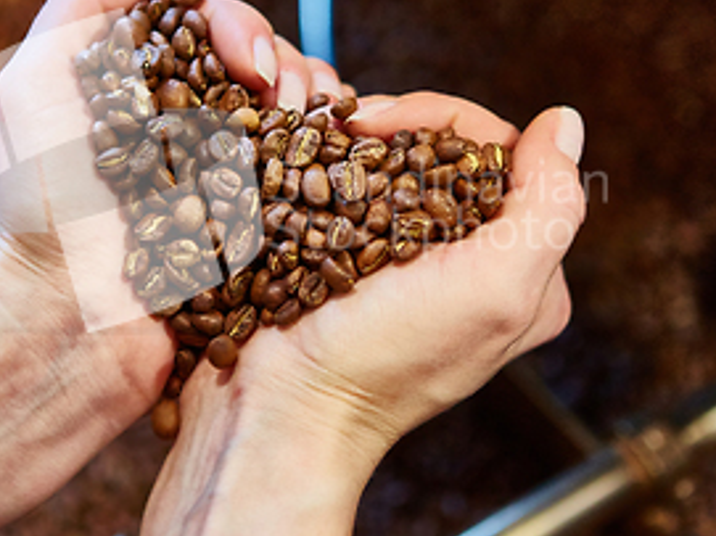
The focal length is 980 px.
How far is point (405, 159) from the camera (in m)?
0.359
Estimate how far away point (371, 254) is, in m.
0.342
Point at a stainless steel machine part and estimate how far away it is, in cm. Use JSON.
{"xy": [653, 455], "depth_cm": 43.8}
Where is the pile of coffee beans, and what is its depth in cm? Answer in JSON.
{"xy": [254, 186], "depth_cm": 35.1}
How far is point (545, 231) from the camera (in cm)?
33.6
